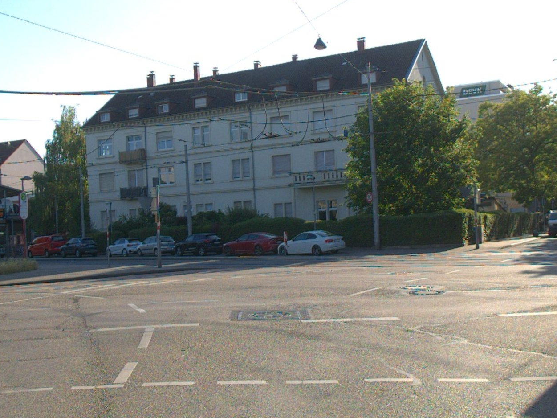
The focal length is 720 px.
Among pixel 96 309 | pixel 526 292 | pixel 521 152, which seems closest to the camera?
pixel 96 309

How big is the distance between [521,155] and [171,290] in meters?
68.0

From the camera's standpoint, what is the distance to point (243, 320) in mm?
11255

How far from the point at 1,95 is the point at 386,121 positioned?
25.4 m

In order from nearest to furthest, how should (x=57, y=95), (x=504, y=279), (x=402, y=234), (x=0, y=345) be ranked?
(x=0, y=345) → (x=504, y=279) → (x=57, y=95) → (x=402, y=234)

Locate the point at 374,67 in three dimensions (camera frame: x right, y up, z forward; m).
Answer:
(8.94, 12.64, 67.83)

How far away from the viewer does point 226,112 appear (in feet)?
232

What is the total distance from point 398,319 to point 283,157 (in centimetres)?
5773

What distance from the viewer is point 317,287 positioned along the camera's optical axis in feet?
53.0

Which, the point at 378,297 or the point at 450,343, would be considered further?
the point at 378,297

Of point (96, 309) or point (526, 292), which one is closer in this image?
point (96, 309)

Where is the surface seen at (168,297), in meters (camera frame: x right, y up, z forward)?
(-2.29, -1.77, 14.95)

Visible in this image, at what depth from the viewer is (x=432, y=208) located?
46774 millimetres

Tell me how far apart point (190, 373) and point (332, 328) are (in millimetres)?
3116

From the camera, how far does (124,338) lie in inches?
381

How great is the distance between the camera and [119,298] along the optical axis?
15091 mm

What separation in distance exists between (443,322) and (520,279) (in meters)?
7.04

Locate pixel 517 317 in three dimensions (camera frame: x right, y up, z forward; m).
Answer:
(3.55, -1.54, 10.81)

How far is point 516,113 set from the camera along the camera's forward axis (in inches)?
3083

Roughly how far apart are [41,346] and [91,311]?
3570 millimetres

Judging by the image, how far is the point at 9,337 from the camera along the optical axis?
34.5ft

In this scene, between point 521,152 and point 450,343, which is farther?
point 521,152

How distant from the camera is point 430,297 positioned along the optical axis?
1375 cm
